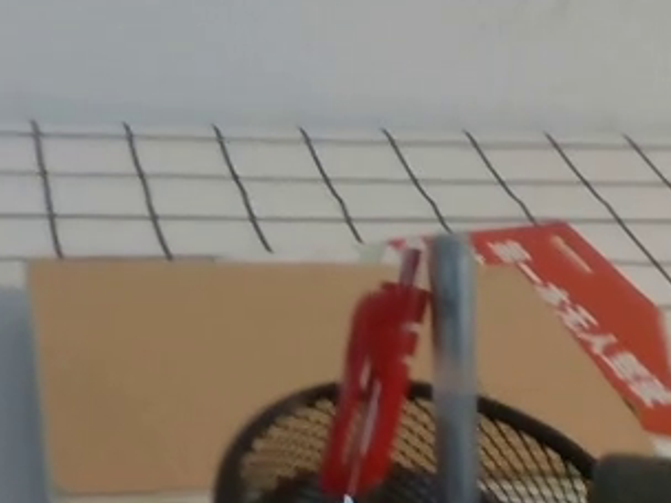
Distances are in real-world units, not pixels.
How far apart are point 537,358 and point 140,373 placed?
0.509 ft

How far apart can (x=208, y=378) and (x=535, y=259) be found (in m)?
0.193

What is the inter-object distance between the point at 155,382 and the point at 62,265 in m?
0.081

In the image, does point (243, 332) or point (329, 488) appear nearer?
point (329, 488)

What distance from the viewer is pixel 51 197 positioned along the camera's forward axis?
0.617 m

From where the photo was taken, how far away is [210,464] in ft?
1.421

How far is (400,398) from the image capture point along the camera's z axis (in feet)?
0.992

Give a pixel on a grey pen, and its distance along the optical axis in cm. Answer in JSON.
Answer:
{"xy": [453, 365], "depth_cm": 30.5}

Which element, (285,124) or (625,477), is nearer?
(625,477)

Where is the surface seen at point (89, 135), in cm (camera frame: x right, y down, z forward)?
(-12.6, -6.0, 68.1)

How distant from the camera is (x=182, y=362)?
0.479 meters

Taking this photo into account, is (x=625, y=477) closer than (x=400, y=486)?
Yes

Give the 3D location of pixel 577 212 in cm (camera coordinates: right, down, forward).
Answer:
(12.1, -1.9, 70.0)

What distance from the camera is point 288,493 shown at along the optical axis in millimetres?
302

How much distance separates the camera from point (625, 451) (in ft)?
1.575

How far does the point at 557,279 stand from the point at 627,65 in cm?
20.9

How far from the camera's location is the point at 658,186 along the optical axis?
2.448 ft

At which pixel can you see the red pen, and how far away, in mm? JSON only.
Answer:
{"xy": [376, 373], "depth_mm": 301}

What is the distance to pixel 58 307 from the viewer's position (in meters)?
0.494
